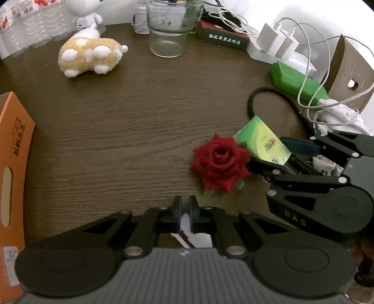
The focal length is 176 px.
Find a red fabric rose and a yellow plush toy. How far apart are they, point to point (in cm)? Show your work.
Red fabric rose: pixel (219, 164), depth: about 17.4 cm
Yellow plush toy: pixel (90, 54), depth: about 19.0 cm
Difference across the image: about 22.8 cm
Depth difference = 19.0 - 17.4 = 1.6 cm
Distance = sqrt(difference across the image^2 + depth difference^2) = sqrt(22.8^2 + 1.6^2) = 22.9 cm
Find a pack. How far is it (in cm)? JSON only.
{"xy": [264, 142], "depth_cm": 19.1}
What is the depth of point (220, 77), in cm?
26.9
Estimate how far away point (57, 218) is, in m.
0.145
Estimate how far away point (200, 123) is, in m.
0.223
